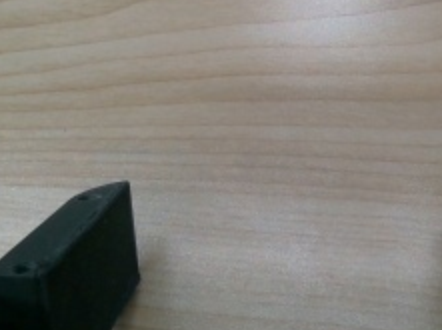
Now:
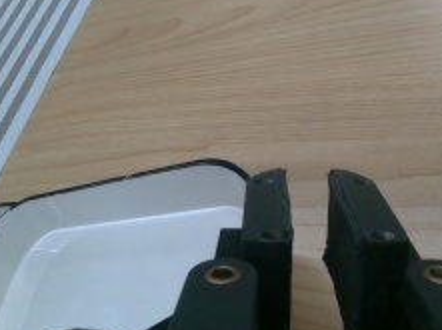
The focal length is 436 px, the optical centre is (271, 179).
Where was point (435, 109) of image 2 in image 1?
out of view
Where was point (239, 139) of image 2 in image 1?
out of view
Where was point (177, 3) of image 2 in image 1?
out of view
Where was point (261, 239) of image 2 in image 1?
on the gripper
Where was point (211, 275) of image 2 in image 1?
on the gripper
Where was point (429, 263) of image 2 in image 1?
on the gripper
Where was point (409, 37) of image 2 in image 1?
out of view
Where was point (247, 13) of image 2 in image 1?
out of view
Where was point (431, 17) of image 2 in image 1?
out of view
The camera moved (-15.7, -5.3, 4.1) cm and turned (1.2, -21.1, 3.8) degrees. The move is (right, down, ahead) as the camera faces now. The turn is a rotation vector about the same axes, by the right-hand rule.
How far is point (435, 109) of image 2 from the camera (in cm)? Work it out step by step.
Match in image 1: out of view, so can't triangulate
Depth: about 17.3 cm
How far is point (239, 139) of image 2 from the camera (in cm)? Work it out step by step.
Match in image 1: out of view, so can't triangulate
Depth: about 20.2 cm
